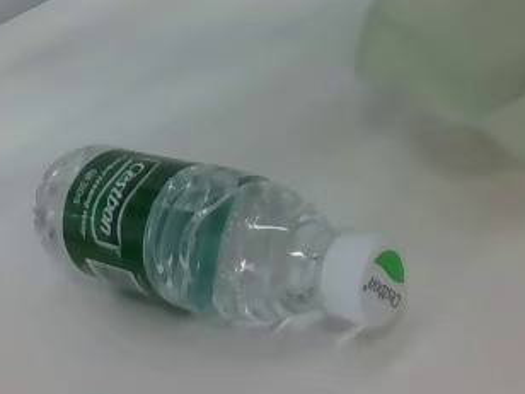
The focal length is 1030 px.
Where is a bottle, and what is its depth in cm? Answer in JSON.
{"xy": [215, 241], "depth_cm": 40.0}
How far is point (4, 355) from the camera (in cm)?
46.3
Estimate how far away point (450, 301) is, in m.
0.395
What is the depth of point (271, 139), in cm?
54.6
